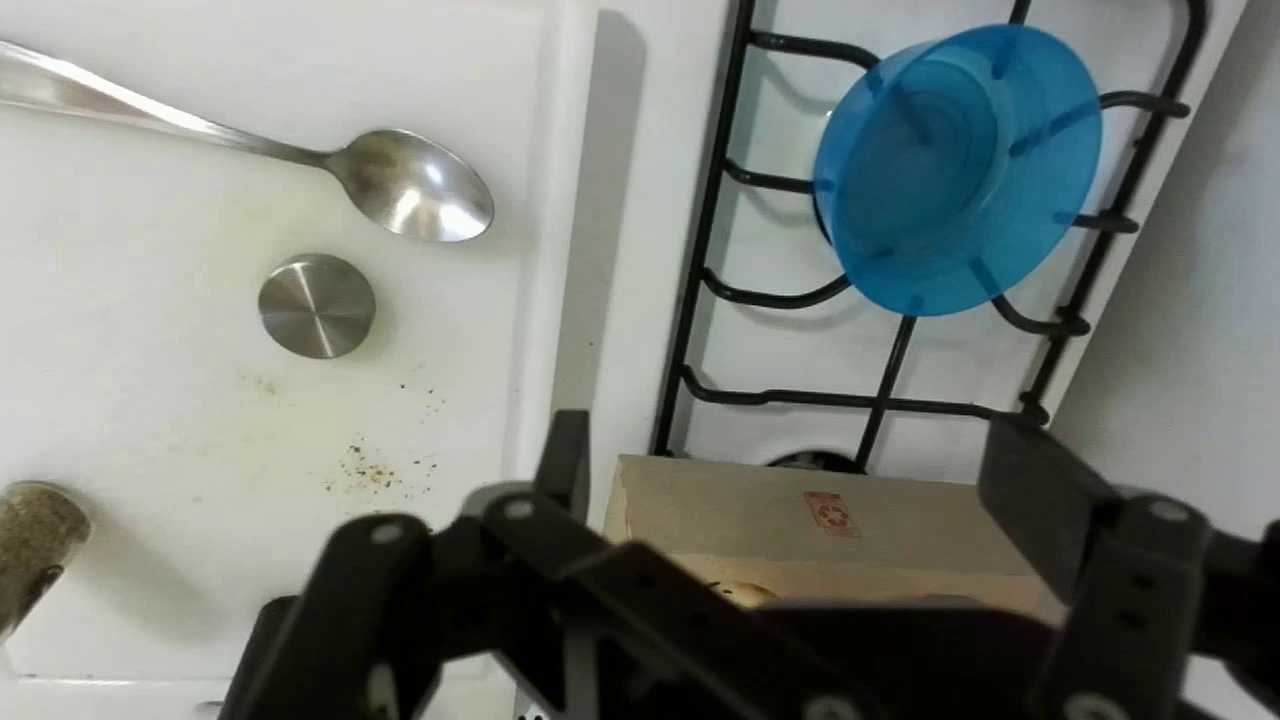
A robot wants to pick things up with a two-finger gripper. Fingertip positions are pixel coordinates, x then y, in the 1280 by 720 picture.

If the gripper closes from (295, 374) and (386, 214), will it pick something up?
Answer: No

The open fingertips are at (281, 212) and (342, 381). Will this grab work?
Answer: Yes

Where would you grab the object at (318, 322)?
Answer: [[248, 257], [392, 340]]

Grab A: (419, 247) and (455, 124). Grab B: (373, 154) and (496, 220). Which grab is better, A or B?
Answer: A

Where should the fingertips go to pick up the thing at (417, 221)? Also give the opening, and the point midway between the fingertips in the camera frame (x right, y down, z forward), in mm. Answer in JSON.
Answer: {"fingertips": [[358, 236], [394, 90]], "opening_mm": 61, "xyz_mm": [-108, -78, 292]}

